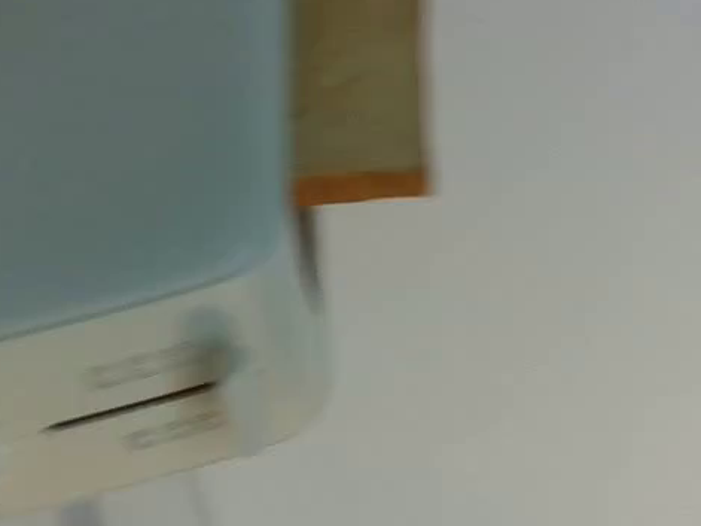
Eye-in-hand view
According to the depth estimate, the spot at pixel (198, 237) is 41.0 cm from the camera.
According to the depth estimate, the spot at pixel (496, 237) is 86.9 cm from the camera.
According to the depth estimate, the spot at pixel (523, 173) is 85.2 cm from the camera.
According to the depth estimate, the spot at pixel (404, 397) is 91.4 cm from the camera.
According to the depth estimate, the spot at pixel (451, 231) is 86.6 cm from the camera.
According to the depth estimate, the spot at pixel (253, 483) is 94.0 cm from the camera.
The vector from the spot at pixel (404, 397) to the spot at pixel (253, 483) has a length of 12.5 cm.
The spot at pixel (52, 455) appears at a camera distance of 47.0 cm.
